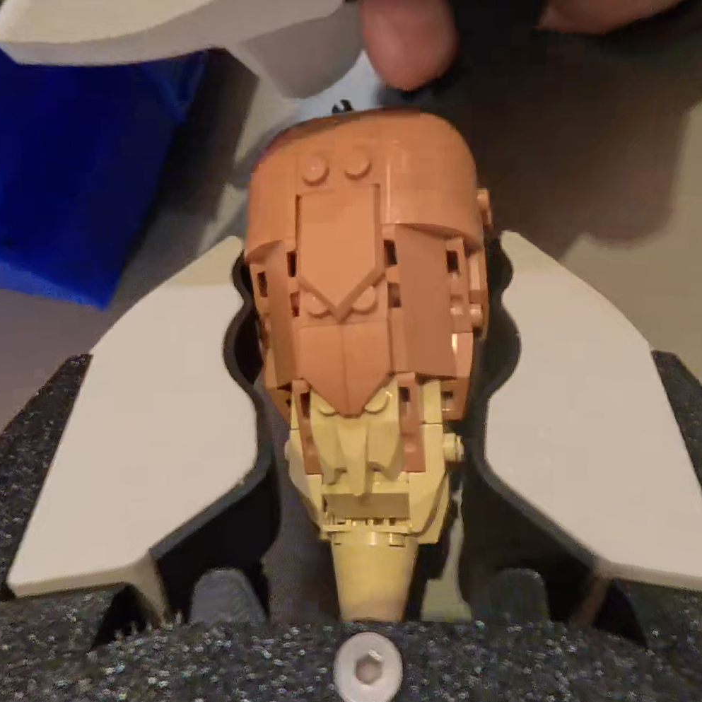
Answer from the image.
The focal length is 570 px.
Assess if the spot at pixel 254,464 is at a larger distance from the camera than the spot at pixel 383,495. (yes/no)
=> No.
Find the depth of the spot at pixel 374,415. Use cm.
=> 9.9
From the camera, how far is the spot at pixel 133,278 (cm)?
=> 18.9
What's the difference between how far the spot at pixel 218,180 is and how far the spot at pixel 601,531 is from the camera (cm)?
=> 12.9
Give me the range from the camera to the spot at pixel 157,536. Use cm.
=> 6.9
